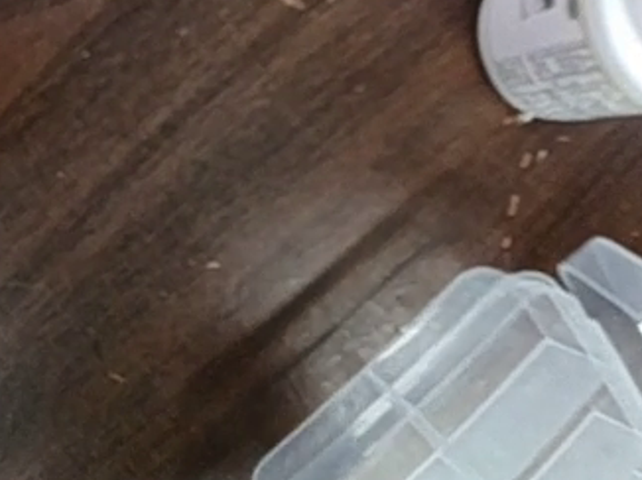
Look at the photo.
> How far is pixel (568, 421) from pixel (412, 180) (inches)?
2.4 inches
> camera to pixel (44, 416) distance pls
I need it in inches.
4.3 inches
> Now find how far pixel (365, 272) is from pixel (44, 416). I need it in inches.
2.5 inches
